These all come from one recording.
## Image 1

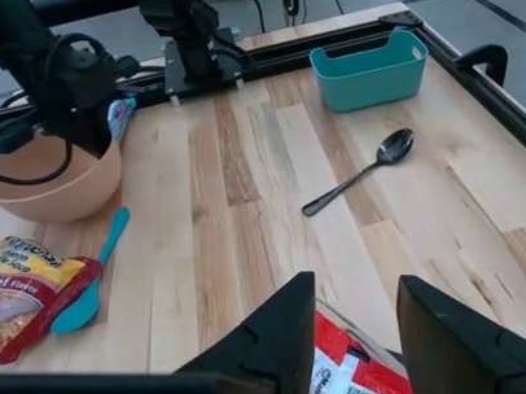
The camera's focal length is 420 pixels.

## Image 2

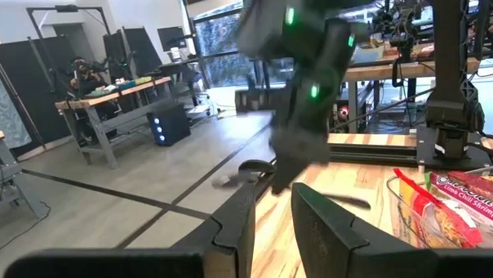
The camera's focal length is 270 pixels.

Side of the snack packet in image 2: right.
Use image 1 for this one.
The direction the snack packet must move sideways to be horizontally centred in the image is right.
